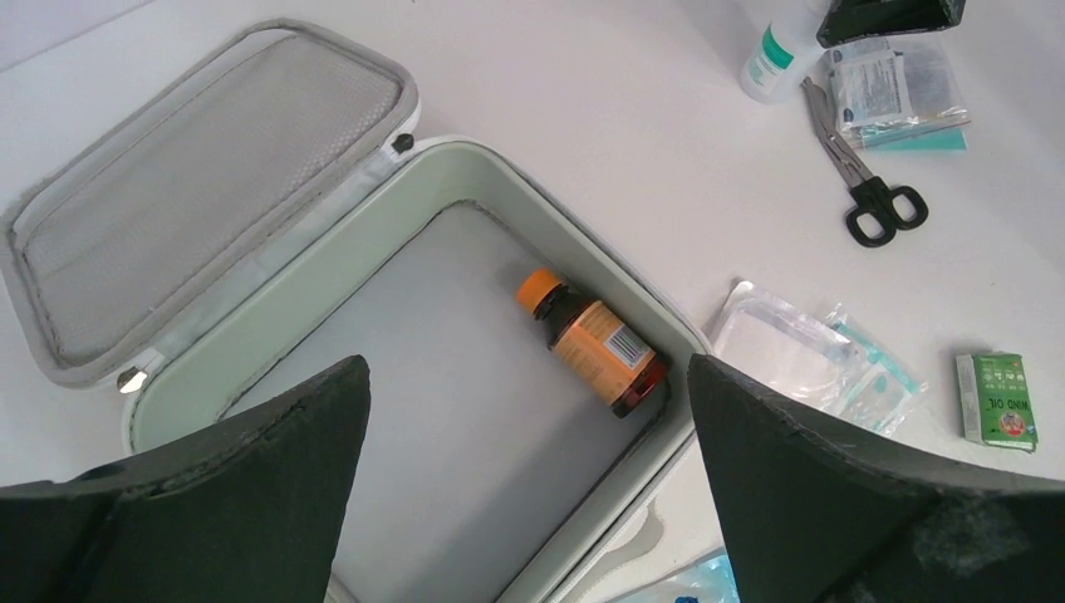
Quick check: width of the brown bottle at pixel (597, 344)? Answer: approximately 1.6 inches
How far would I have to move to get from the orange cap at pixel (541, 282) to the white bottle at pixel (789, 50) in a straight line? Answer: approximately 9.3 inches
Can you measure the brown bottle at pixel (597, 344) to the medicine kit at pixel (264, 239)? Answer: approximately 7.5 inches
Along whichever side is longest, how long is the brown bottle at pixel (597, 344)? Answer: approximately 3.9 inches
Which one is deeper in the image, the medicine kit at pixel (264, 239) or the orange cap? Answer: the orange cap
